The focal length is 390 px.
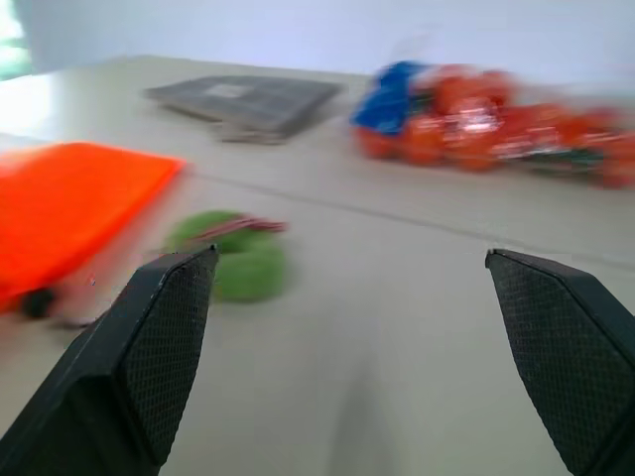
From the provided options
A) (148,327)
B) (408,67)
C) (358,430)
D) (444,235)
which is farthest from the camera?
(408,67)

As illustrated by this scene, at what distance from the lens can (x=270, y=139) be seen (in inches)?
15.39

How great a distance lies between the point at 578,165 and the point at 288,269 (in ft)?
0.792

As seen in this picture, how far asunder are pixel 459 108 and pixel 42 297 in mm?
308

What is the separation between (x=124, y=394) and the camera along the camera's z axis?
0.057 m

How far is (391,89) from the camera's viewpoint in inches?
13.36

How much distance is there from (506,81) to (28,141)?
476mm

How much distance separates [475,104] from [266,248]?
0.214 metres

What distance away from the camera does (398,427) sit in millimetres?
144

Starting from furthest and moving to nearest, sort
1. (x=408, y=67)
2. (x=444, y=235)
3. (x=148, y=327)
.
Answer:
(x=408, y=67), (x=444, y=235), (x=148, y=327)

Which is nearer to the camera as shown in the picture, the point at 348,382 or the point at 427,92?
the point at 348,382

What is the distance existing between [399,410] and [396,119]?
0.242 metres

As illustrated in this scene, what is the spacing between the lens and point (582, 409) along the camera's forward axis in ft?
0.213

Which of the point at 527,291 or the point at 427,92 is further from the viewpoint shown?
the point at 427,92

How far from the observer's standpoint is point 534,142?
302 millimetres

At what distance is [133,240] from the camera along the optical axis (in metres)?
0.251

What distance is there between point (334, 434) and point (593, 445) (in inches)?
3.76

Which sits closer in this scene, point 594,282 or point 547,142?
point 594,282

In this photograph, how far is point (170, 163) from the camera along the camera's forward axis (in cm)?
32.3

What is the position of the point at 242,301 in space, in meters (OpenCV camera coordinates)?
(-0.036, 0.032, 0.198)

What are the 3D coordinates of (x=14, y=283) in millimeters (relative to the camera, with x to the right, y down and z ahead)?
(-146, 22, 189)

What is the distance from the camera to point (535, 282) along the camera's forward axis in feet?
0.264

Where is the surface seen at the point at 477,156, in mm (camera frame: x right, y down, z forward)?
(133, -67, 316)
